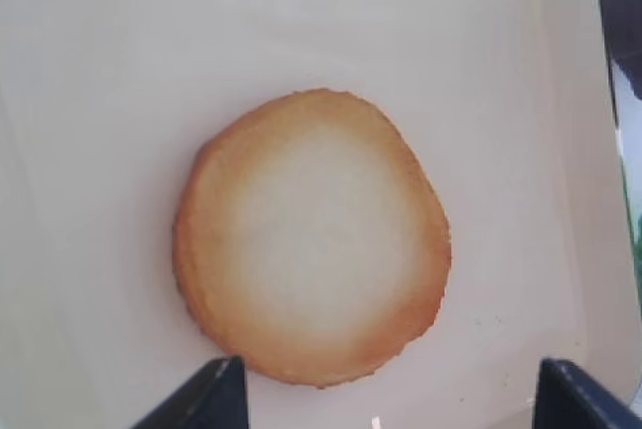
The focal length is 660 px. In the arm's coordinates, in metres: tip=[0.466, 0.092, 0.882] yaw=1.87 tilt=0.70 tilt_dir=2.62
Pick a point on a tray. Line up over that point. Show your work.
Tray: at (108, 54)
Spot straight below the gripper: (235, 348)
Error right in the image: about -0.036 m
Error up in the image: about 0.083 m
Image right, in the arm's axes = (cos(yaw), sin(yaw)) = (cos(1.87), sin(1.87)) = (-0.295, 0.956)
Image up, in the arm's axes = (-sin(yaw), cos(yaw)) = (-0.956, -0.295)
Move = error right * image right + error up * image up = -0.036 * (-0.295, 0.956) + 0.083 * (-0.956, -0.295) = (-0.069, -0.059) m
Target = tip + move = (0.466, 0.092) + (-0.069, -0.059) = (0.397, 0.033) m
Length of the move = sqrt((-0.069)^2 + (-0.059)^2) = 0.091 m
Lined up already (within 0.02 m)? 0.091 >= 0.02, so no
